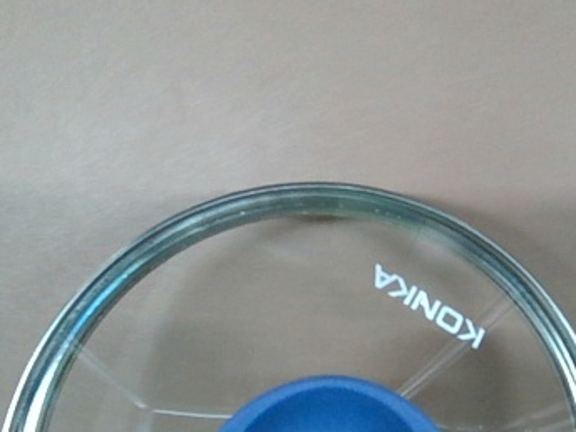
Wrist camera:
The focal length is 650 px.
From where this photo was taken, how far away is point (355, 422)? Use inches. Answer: 5.7 inches
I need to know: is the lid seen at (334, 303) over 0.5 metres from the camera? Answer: No
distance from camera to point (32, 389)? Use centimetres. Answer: 19.1 centimetres
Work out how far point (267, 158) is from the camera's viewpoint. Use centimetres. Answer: 23.5 centimetres
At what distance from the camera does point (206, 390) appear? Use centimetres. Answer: 22.4 centimetres
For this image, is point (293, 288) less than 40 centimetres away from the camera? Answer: Yes
